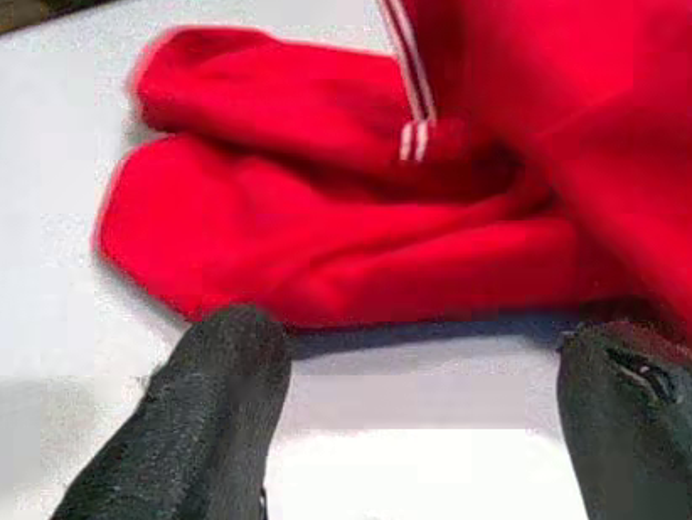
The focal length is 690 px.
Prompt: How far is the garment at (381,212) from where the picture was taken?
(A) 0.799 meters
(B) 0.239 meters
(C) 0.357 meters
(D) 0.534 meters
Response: B

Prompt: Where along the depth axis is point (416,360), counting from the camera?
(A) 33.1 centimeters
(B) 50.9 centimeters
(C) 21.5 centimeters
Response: C

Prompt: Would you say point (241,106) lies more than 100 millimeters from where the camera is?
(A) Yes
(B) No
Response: A

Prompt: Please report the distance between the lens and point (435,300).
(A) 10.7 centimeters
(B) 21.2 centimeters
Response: B

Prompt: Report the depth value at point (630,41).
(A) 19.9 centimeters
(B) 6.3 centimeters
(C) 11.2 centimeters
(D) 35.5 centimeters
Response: A

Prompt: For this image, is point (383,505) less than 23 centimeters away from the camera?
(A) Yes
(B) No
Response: A

